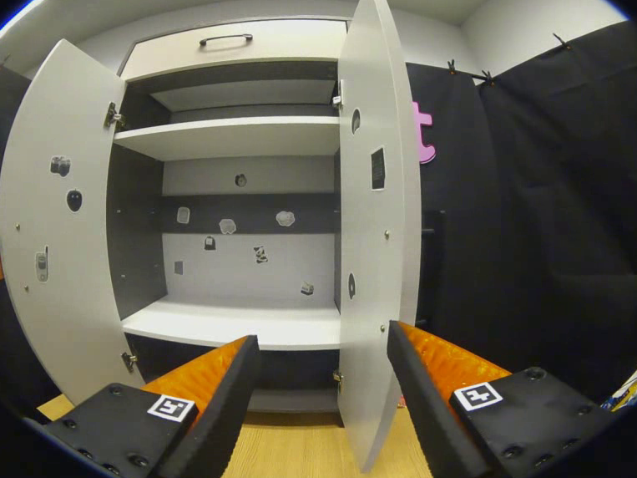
Camera-to-point at (216, 298) range?
~736 mm
Is the back panel at pixel (247, 248) nearer than 300 mm to the camera or not?
No
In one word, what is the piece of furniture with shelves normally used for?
Storage
How far is it from the point at (406, 37) over to the back panel at pixel (247, 248)?
~1645 mm
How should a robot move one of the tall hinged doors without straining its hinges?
Hold it near the edge farthest from the hinges and swing it gently along its arc.
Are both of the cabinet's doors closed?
No, both of the cabinet's doors are open.
